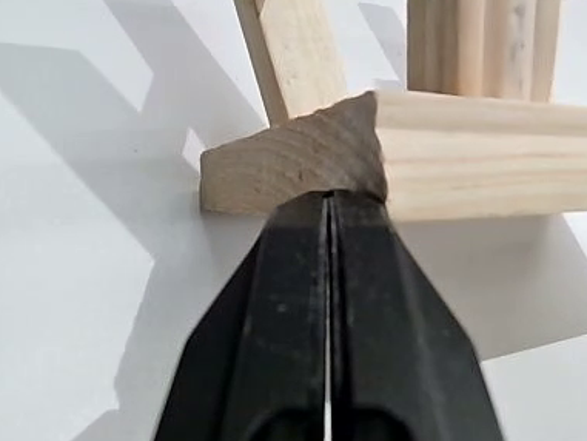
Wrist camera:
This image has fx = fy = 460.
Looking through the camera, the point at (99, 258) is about 18.3 cm away.
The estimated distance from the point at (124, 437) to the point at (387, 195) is 12.3 cm.
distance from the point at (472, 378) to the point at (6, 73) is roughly 24.2 cm
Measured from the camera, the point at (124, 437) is 15.5 cm away.
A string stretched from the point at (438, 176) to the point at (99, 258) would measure 14.2 cm.
